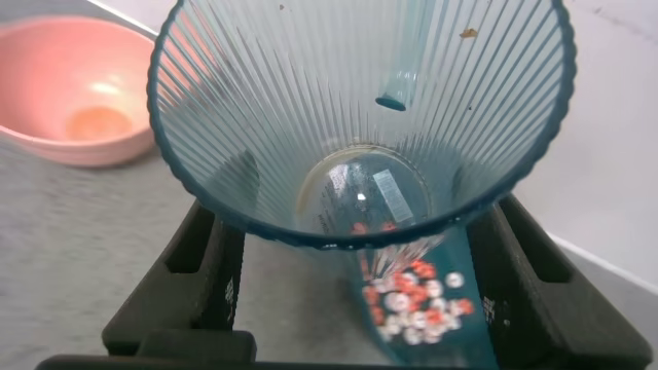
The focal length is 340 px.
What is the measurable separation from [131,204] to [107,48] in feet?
0.508

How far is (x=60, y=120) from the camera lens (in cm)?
31.0

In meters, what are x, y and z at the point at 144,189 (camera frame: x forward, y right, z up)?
(0.315, -0.173, -0.001)

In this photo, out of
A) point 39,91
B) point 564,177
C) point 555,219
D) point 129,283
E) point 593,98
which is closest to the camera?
point 129,283

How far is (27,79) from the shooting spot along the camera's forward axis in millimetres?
286

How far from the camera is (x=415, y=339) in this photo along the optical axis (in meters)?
0.313

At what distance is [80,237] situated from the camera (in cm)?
27.5

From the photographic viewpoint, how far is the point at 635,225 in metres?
0.420

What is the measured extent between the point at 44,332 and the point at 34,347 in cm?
1.0

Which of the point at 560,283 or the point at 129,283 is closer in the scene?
the point at 560,283

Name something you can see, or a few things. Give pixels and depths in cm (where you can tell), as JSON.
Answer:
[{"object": "cup", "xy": [339, 103]}, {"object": "teal tub", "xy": [460, 269], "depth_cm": 37.5}]

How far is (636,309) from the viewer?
453 millimetres

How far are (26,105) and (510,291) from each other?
37.8 centimetres

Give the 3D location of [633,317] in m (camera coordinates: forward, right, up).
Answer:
(0.443, 0.412, -0.172)

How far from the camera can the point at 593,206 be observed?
0.417 meters

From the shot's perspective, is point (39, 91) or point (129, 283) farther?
point (39, 91)

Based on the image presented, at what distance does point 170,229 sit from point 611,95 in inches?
17.37

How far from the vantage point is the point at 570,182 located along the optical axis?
0.404 m
